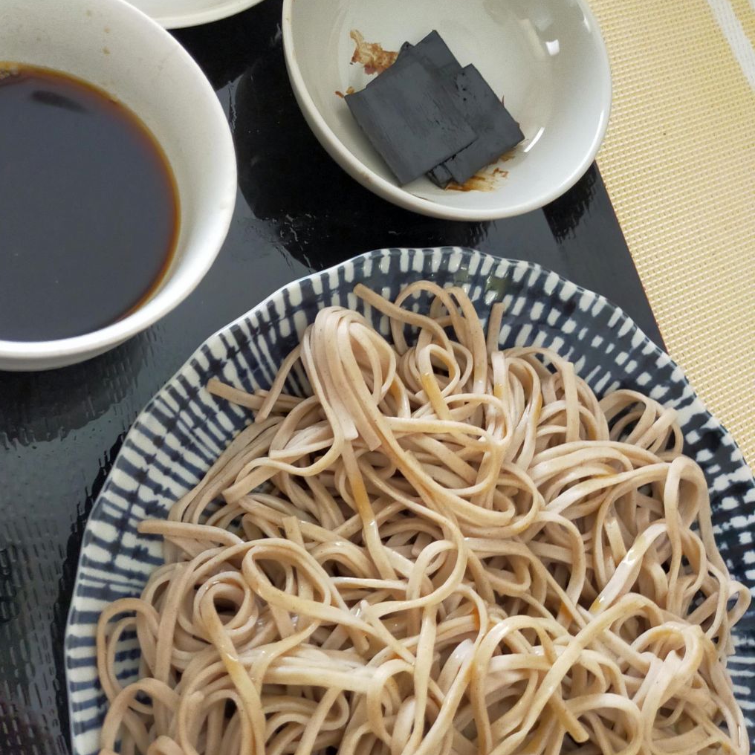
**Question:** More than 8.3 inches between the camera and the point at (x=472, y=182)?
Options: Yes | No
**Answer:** Yes

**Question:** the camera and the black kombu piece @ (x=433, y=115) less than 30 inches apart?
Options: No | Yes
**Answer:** Yes

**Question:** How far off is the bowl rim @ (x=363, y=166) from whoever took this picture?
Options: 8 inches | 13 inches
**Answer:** 13 inches

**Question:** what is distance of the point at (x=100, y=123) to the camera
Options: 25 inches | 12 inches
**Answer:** 12 inches

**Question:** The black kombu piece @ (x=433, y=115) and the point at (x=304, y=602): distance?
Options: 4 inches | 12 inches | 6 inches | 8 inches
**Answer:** 6 inches

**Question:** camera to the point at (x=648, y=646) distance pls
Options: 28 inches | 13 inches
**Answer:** 13 inches

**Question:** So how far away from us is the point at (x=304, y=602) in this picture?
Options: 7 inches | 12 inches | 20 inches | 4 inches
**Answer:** 12 inches

